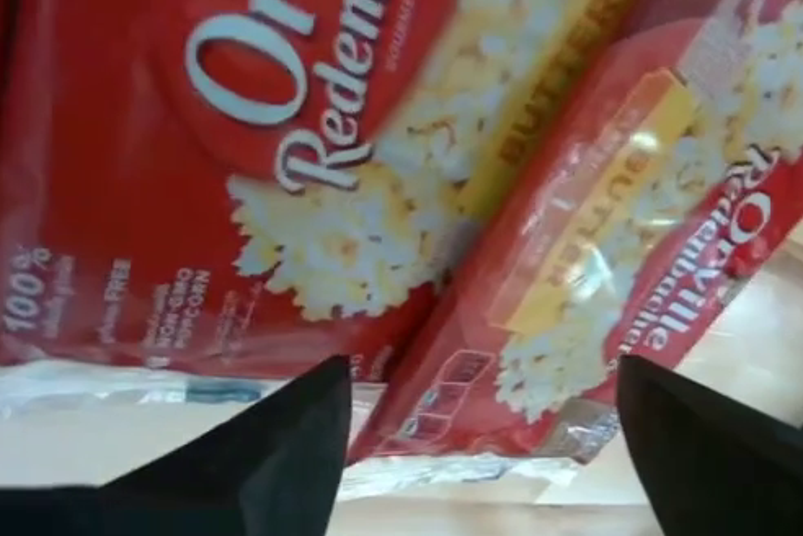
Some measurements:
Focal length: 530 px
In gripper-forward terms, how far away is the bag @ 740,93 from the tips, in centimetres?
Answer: 2.5 centimetres
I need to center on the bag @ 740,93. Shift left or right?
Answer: right
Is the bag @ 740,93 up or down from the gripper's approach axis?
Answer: up
